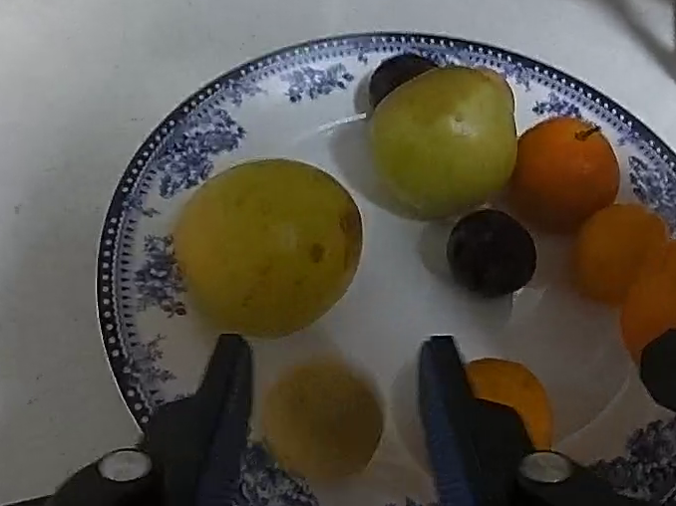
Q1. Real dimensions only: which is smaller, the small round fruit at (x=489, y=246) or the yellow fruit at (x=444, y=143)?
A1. small round fruit

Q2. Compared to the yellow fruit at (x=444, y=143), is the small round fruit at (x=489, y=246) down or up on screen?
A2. down

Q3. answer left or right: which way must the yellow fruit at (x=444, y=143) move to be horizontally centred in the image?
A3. left

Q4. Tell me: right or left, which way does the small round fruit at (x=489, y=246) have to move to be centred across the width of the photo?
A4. left

